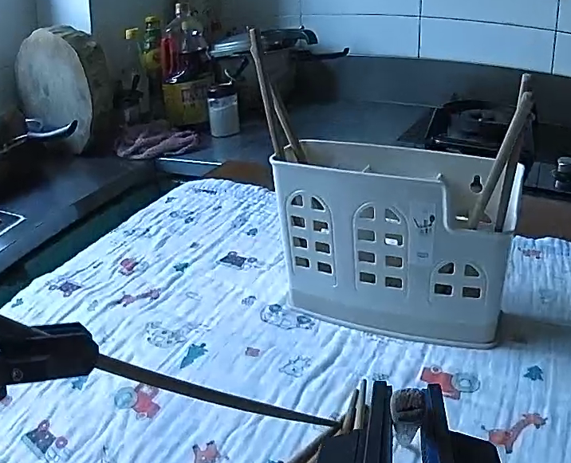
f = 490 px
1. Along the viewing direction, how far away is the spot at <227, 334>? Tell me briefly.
16.6 inches, roughly.
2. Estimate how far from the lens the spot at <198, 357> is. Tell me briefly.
The spot at <198, 357> sits about 15.7 inches away.
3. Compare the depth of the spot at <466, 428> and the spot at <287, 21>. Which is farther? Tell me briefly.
The spot at <287, 21> lies farther out.
